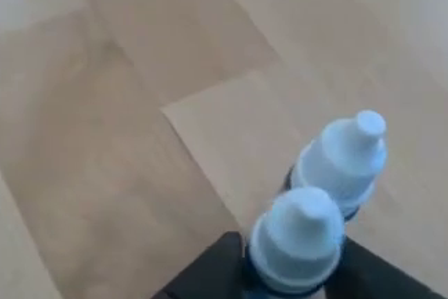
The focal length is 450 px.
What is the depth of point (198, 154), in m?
0.133
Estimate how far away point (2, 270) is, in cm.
10.8
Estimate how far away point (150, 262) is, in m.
0.115
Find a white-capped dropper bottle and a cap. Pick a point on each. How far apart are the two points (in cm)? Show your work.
White-capped dropper bottle: pixel (295, 247), depth ≈ 8.4 cm
Cap: pixel (342, 162), depth ≈ 9.1 cm
Difference across the image ≈ 1.9 cm
Depth difference = 9.1 - 8.4 = 0.7 cm
Total distance = √(difference across the image² + depth difference²) = √(1.9² + 0.7²) = 2.0 cm
